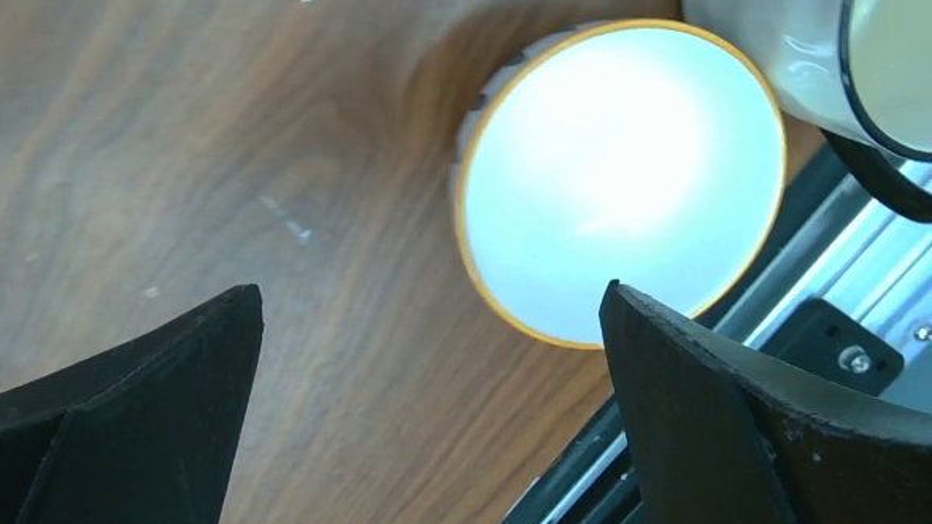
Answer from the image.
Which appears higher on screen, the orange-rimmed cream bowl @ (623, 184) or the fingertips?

The orange-rimmed cream bowl @ (623, 184)

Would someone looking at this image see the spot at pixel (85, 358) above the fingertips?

No

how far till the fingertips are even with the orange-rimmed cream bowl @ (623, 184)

~85 mm

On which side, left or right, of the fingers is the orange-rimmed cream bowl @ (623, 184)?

Right

